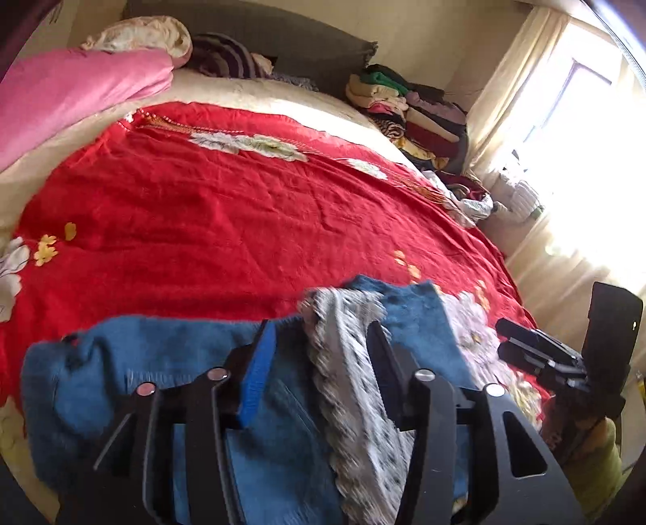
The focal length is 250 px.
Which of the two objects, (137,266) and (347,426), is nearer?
(347,426)

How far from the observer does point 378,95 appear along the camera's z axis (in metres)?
1.366

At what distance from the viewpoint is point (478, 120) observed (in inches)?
54.71

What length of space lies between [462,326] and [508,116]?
1858mm

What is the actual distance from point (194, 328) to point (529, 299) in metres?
1.743

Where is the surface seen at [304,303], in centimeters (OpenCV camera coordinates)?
(-1.1, 2.5, 16.7)

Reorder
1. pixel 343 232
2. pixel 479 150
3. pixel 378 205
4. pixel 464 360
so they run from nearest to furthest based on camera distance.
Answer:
pixel 464 360 < pixel 343 232 < pixel 378 205 < pixel 479 150

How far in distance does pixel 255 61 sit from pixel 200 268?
1.520 meters

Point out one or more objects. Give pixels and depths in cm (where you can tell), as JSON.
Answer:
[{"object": "lace hem", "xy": [347, 375]}, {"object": "red bedspread", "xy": [226, 218], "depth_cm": 23.4}, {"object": "pants", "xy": [161, 347], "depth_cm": 10.7}]

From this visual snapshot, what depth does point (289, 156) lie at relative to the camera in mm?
394

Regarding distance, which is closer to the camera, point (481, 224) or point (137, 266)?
point (137, 266)

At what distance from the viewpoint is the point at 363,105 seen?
4.745 feet

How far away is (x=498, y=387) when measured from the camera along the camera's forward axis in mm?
63

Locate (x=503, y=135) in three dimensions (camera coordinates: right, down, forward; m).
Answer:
(1.344, -0.962, 1.259)

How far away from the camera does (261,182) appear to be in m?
0.299

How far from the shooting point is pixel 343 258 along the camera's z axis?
0.269m

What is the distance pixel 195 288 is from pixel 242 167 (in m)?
0.200

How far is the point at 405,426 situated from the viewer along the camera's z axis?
6.3 centimetres
